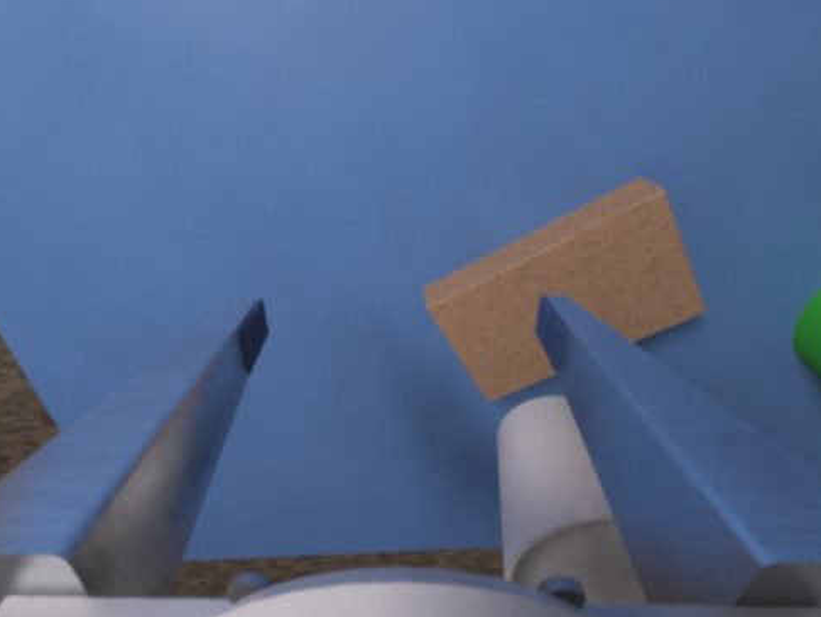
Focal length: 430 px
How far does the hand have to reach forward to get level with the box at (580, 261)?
2.3 inches
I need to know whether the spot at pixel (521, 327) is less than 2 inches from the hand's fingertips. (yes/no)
no
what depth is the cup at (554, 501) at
7.4 inches
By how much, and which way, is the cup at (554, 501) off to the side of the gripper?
right: 2.7 inches
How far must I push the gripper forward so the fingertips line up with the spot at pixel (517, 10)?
3.3 inches
